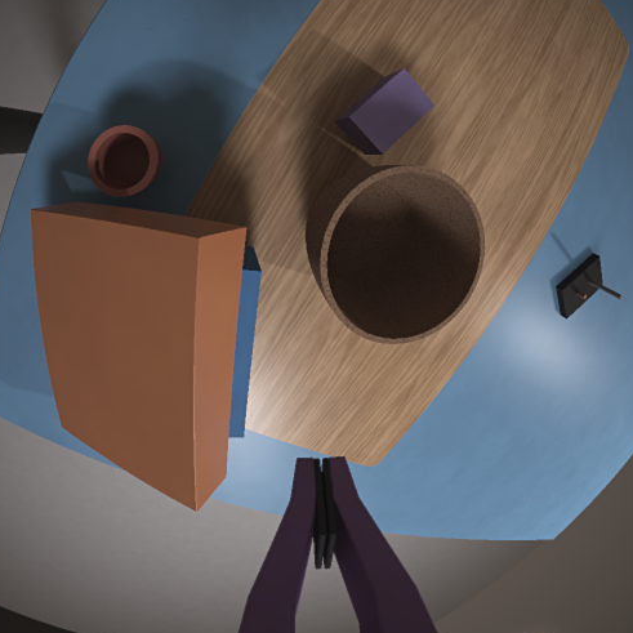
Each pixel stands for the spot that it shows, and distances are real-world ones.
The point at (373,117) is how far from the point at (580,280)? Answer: 272 millimetres
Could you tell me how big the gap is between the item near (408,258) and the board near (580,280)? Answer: 173 millimetres
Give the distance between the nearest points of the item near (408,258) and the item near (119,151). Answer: 91 millimetres
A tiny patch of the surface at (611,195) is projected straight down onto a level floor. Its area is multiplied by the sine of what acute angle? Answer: 90°
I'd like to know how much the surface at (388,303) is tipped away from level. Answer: 83°
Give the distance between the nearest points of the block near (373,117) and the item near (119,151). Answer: 107 millimetres
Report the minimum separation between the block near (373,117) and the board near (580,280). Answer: 223 millimetres
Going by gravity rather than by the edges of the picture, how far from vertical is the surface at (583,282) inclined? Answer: 89°
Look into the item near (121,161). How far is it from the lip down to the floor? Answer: 28 millimetres
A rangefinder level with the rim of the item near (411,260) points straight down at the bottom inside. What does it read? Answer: 71 millimetres
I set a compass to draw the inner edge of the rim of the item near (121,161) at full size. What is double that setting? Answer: 32 millimetres
